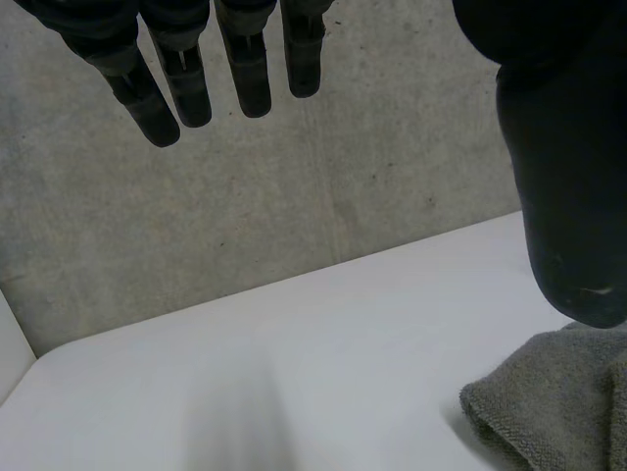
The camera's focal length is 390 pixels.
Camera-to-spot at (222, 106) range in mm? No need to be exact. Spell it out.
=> Six hundred forty-one millimetres
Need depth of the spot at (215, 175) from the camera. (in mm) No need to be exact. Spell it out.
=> Six hundred sixty-seven millimetres
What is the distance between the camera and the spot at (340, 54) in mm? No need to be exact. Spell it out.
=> Six hundred sixty-five millimetres
